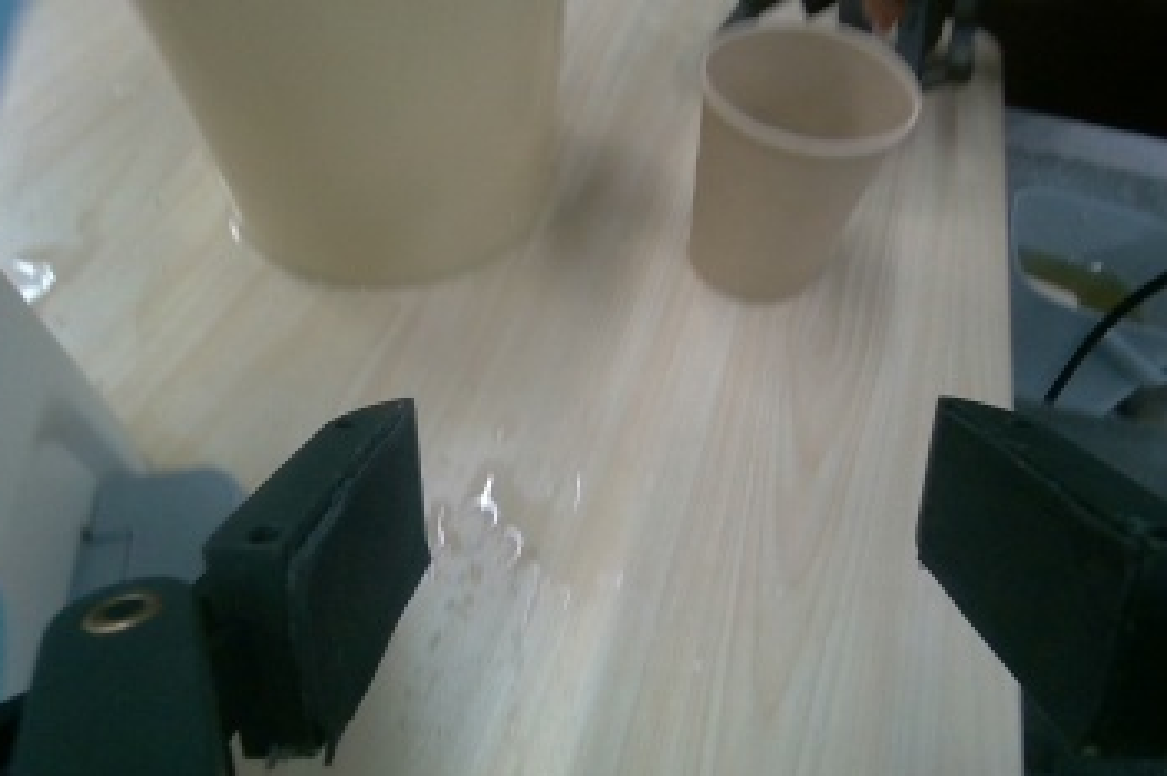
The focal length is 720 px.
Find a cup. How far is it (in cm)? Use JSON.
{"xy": [800, 150], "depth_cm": 22.0}
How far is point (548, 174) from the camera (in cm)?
30.0
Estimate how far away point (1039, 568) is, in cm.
7.4
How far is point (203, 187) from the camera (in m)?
0.300
